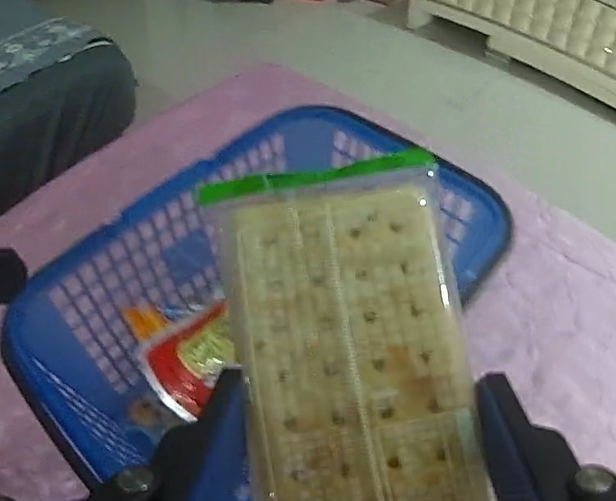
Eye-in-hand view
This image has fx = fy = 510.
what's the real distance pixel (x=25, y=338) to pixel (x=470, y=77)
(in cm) 145.3
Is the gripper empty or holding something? Holding something
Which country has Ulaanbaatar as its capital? Ulaanbaatar is the capital of Mongolia.
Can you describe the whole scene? A gripper holds a clear pack of crackers with a green top edge above a blue plastic basket. The basket has a few colorful items inside and rests on a pink surface. Pale floor and parts of some furniture are visible in the background.
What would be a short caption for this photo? Crackers held over a blue basket
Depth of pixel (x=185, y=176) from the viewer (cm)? 28.9
